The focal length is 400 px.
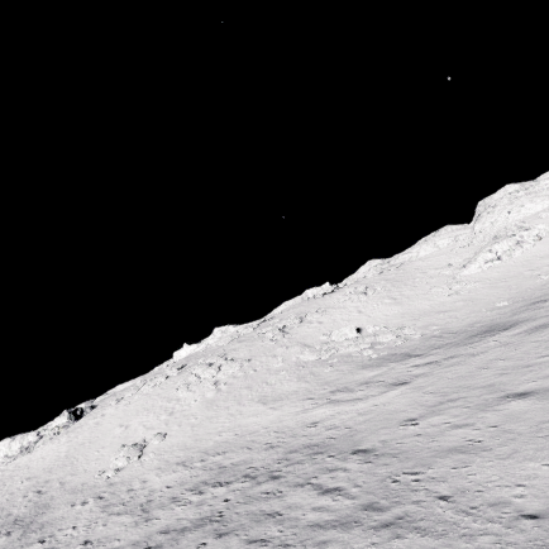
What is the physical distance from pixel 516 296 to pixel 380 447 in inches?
1067

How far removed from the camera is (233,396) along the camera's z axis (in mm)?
33302

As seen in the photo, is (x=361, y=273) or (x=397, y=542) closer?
(x=397, y=542)

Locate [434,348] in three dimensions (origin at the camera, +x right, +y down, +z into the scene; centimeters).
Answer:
(1156, 555, 2904)

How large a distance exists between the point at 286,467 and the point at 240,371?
68.5ft

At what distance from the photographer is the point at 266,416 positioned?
27.4 meters

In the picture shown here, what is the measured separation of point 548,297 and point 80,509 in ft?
119

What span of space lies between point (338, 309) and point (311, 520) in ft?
122

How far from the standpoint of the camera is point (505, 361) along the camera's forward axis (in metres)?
20.2

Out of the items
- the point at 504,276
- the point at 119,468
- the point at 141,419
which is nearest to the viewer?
the point at 119,468

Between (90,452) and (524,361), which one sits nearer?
(524,361)

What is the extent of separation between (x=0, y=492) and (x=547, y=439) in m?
38.9

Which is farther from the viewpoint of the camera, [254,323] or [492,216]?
[492,216]

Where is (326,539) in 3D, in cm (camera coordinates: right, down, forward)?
(147, 746, 1068)

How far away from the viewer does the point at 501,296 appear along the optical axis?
3763 cm

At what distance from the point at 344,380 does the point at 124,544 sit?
58.8ft

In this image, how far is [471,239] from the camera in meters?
58.9

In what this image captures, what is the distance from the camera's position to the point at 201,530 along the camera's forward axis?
46.0 ft

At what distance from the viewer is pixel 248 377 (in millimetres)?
35917

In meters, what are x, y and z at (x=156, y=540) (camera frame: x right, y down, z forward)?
(-4.57, 10.35, 14.67)

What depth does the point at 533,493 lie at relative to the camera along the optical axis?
9.79 metres

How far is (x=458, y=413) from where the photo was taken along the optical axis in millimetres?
16113

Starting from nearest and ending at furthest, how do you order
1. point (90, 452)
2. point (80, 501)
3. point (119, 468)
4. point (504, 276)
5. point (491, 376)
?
point (491, 376)
point (80, 501)
point (119, 468)
point (90, 452)
point (504, 276)
